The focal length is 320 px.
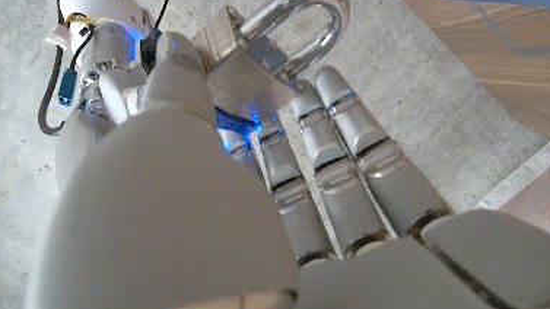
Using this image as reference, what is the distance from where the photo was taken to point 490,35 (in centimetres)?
61.8

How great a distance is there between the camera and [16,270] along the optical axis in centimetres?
102.2

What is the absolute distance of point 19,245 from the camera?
1000mm

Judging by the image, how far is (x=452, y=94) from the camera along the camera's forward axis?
83.3 cm

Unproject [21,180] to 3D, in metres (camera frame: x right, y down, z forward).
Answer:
(-0.753, 0.072, 0.949)

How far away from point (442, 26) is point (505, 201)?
1.276 ft

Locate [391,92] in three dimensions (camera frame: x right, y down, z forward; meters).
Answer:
(0.295, -0.141, 0.840)

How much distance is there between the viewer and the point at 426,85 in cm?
83.2

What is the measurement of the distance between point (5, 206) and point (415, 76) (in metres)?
1.23

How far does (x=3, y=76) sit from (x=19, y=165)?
230mm

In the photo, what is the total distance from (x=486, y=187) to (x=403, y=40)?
1.406 ft

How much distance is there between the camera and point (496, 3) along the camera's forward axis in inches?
20.97

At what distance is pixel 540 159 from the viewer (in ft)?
2.45

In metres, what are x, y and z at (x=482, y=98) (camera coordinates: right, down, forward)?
(0.518, -0.126, 0.832)

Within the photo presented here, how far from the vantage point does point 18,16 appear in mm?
850

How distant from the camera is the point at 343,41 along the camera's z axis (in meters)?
0.82

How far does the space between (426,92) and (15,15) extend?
106.3 cm
